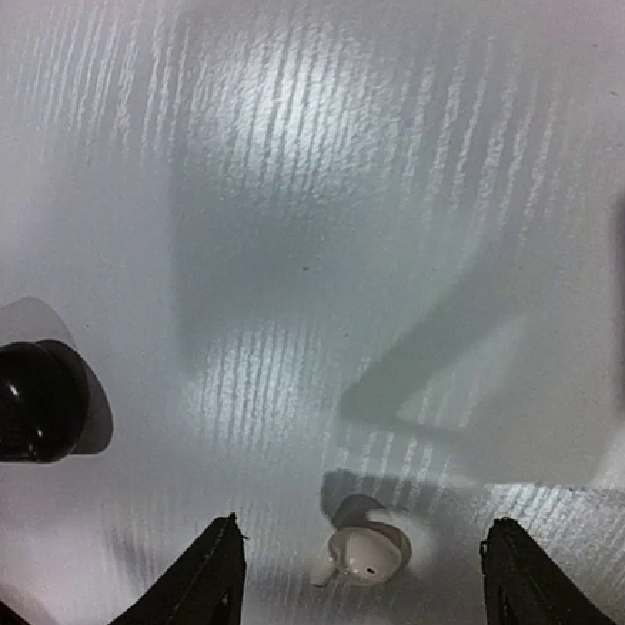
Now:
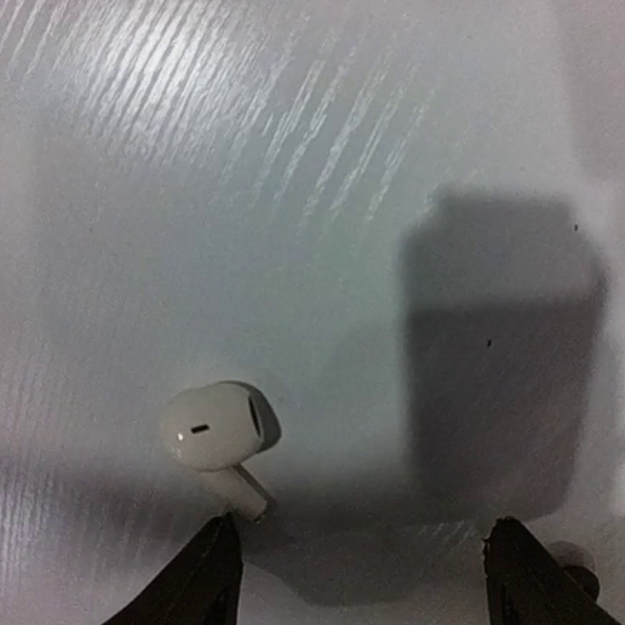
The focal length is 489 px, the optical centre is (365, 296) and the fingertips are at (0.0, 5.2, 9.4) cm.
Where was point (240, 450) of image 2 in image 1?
[386, 570]
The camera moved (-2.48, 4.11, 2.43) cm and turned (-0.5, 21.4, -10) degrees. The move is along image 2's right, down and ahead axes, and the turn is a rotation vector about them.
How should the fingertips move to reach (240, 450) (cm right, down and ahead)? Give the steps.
In image 1: (386, 570)
Lens distortion: too large to triangulate
Estimated depth: about 8.3 cm
Right of the camera: about -2.3 cm
Down from the camera: about 2.8 cm
Offset = (right, down, depth) - fingertips = (-2.3, 2.8, 8.3) - (0.0, 5.2, 9.4) = (-2.3, -2.4, -1.1) cm
Between the fingers? no
